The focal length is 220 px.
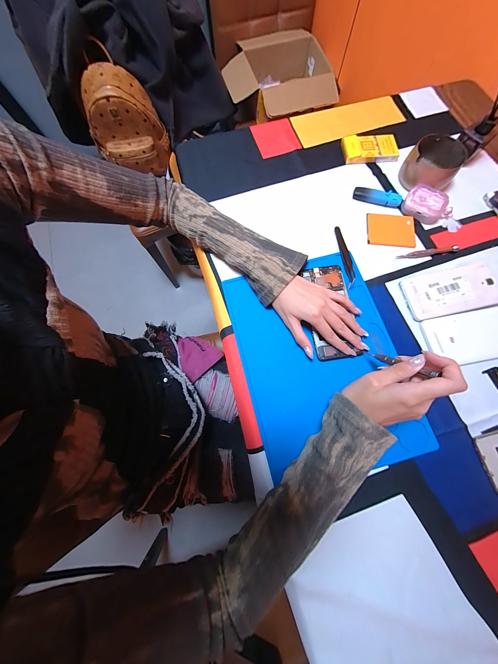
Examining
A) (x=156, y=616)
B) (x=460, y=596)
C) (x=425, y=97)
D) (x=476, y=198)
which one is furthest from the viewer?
(x=425, y=97)

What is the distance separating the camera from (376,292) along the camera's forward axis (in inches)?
14.00

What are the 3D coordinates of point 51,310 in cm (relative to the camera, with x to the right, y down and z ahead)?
(-19.6, -2.1, 21.5)

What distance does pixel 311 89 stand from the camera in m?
0.799

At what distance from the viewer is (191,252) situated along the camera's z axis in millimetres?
962

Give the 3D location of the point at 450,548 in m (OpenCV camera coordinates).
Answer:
(0.247, 0.266, 0.266)

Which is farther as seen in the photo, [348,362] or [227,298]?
[227,298]

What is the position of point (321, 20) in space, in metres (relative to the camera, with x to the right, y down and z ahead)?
(0.283, -1.214, 0.844)

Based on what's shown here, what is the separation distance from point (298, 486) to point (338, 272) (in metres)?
0.307

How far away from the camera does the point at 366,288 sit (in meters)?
0.357

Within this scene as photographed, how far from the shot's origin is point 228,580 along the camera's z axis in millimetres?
227

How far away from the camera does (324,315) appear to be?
306 mm

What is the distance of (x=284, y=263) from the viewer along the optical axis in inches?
12.93

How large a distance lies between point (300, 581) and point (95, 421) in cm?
31.2

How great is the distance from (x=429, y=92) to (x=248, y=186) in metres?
0.478

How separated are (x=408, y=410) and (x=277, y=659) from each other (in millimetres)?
646

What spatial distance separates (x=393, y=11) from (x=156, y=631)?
58.78 inches

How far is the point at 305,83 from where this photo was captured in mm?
808

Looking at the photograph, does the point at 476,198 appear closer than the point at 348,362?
No

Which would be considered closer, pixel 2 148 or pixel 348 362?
pixel 2 148

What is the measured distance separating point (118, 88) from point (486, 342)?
1023 millimetres

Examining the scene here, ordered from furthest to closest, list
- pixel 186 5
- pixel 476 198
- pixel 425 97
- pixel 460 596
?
pixel 186 5
pixel 425 97
pixel 476 198
pixel 460 596

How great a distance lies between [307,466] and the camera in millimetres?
250
